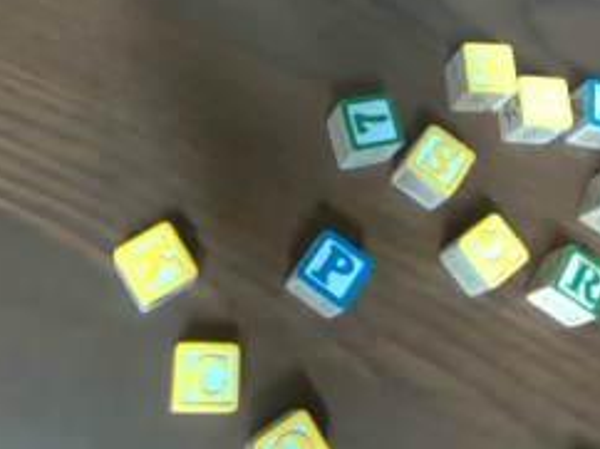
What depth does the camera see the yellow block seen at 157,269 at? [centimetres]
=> The yellow block seen at 157,269 sits about 38.0 centimeters away.
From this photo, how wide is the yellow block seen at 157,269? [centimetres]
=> It's about 3.2 centimeters across.
